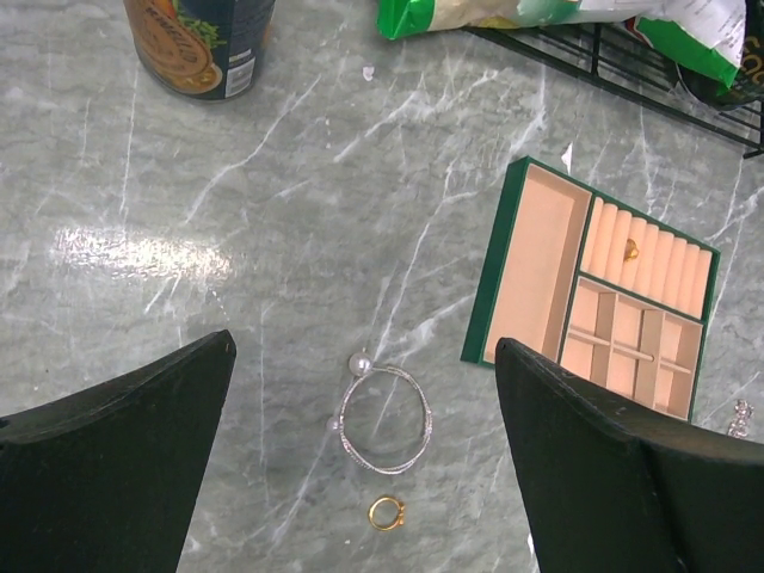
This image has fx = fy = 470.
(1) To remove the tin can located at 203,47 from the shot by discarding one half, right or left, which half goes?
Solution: Left.
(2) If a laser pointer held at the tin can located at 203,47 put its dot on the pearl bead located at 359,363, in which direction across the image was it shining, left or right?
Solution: Right.
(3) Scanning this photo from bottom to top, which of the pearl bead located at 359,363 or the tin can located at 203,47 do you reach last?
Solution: The tin can.
